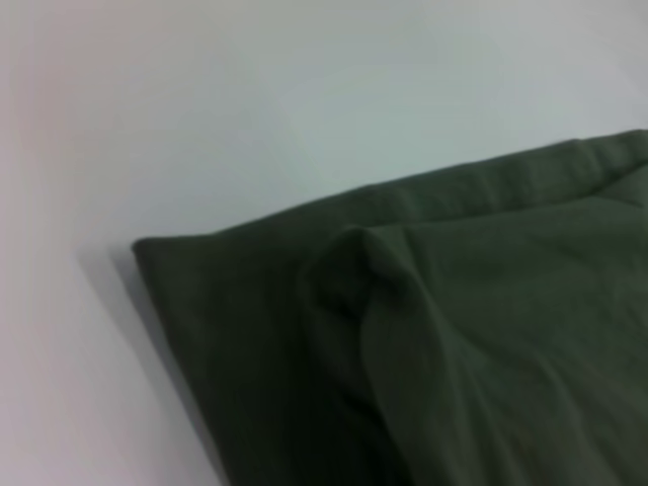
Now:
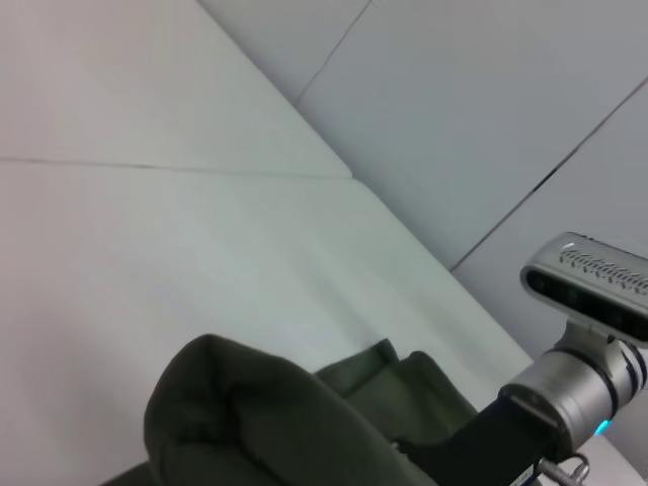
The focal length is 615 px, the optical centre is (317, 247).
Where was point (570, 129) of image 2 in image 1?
out of view
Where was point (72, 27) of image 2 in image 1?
out of view
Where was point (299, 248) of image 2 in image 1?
[600, 14]
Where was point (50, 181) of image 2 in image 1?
out of view
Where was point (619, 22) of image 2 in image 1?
out of view
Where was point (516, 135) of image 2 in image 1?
out of view
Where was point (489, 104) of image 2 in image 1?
out of view
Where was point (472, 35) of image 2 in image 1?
out of view
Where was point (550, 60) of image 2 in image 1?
out of view
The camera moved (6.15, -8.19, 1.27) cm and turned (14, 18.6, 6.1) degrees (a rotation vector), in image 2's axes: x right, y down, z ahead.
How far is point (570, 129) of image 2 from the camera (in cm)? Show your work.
In image 1: out of view, so can't triangulate
Depth ≈ 87.1 cm
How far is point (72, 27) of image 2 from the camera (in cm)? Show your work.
In image 1: out of view, so can't triangulate
Depth ≈ 70.2 cm
